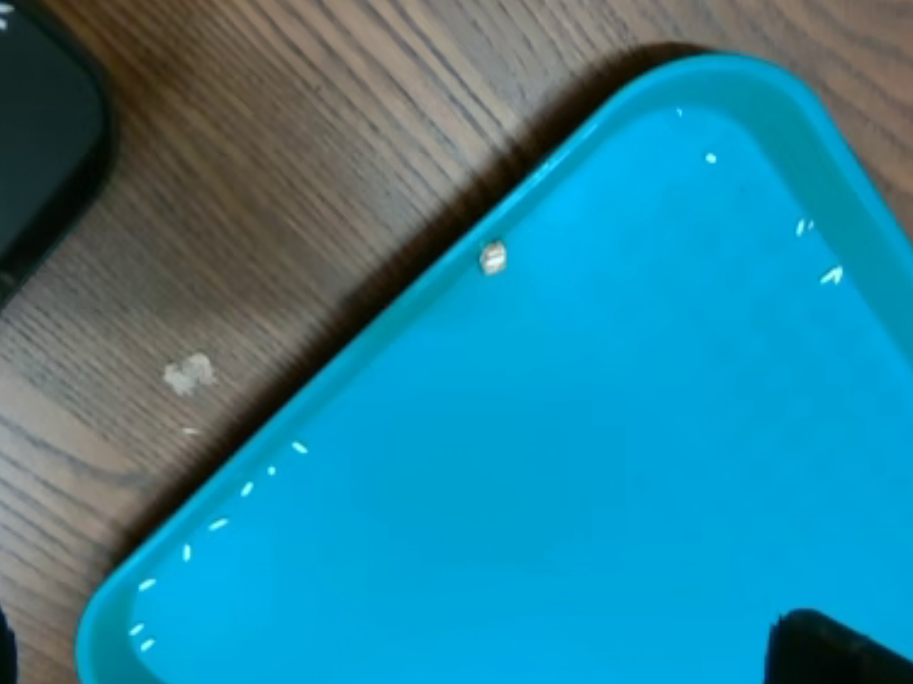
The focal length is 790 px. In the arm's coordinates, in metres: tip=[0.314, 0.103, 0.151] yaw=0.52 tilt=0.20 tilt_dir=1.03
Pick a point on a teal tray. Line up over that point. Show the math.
Teal tray: pixel (668, 434)
Spot straight below the gripper: (300, 289)
Offset right in the picture ≈ 0.128 m
Offset up in the picture ≈ -0.057 m
Picture right, in the arm's axes = (cos(yaw), sin(yaw)) = (cos(0.52), sin(0.52)) = (0.868, 0.497)
Picture up, in the arm's axes = (-sin(yaw), cos(yaw)) = (-0.497, 0.868)
Move = offset right * picture right + offset up * picture up = 0.128 * (0.868, 0.497) + (-0.057) * (-0.497, 0.868) = (0.139, 0.014) m
New position = tip + move = (0.314, 0.103) + (0.139, 0.014) = (0.453, 0.117) m
Distance to move = sqrt(0.139^2 + 0.014^2) = 0.140 m
Lined up to begin with (within 0.02 m)? 0.140 >= 0.02, so no
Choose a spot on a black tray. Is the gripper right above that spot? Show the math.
Black tray: pixel (8, 118)
Spot straight below the gripper: (300, 289)
Offset right in the picture ≈ -0.076 m
Offset up in the picture ≈ 0.050 m
Picture right, in the arm's axes = (cos(yaw), sin(yaw)) = (cos(0.52), sin(0.52)) = (0.868, 0.497)
Picture up, in the arm's axes = (-sin(yaw), cos(yaw)) = (-0.497, 0.868)
Move = offset right * picture right + offset up * picture up = -0.076 * (0.868, 0.497) + 0.050 * (-0.497, 0.868) = (-0.091, 0.006) m
New position = tip + move = (0.314, 0.103) + (-0.091, 0.006) = (0.223, 0.109) m
Distance to move = sqrt((-0.091)^2 + 0.006^2) = 0.091 m
Lined up (within 0.02 m)? 0.091 >= 0.02, so no
